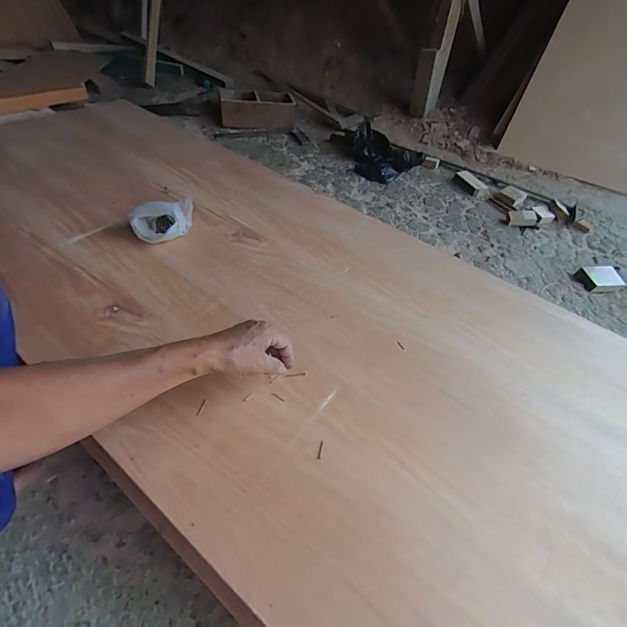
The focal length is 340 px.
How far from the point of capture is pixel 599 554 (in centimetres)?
41.8

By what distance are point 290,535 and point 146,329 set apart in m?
0.391

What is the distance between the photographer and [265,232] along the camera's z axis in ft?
2.569

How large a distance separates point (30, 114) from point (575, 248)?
1.812 metres

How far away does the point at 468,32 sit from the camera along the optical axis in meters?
1.434

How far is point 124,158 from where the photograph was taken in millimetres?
945

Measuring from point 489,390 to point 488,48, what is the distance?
188.1 cm

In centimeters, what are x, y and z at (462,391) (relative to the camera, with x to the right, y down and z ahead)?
(24.4, 12.7, 55.9)

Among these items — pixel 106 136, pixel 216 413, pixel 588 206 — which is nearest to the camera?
pixel 216 413

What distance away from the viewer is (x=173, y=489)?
0.424 metres

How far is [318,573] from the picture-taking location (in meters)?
0.382

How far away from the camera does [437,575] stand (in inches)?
15.29

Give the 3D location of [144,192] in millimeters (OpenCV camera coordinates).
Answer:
(-415, -297, 842)

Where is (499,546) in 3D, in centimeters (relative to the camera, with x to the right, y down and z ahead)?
(22.4, 28.1, 41.3)

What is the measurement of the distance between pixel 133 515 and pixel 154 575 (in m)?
0.085

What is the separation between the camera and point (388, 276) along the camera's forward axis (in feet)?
2.395

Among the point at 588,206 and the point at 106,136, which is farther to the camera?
the point at 588,206

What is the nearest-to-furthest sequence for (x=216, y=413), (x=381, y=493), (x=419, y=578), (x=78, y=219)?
(x=419, y=578) → (x=381, y=493) → (x=216, y=413) → (x=78, y=219)

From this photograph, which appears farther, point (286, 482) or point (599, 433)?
point (599, 433)

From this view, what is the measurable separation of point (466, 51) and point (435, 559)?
1.889 metres

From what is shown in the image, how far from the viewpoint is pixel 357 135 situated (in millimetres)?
1319

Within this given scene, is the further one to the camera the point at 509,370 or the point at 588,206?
the point at 588,206

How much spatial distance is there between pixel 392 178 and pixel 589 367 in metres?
0.895
